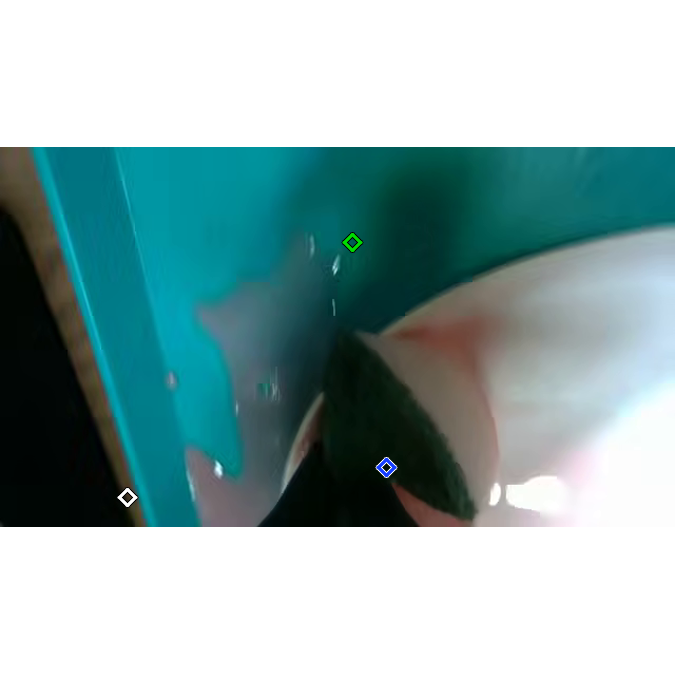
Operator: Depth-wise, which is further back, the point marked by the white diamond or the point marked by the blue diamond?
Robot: The point marked by the white diamond
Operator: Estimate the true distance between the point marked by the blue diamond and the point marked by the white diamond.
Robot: Around 15.1 cm
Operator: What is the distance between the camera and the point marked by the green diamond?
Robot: Around 9.4 cm
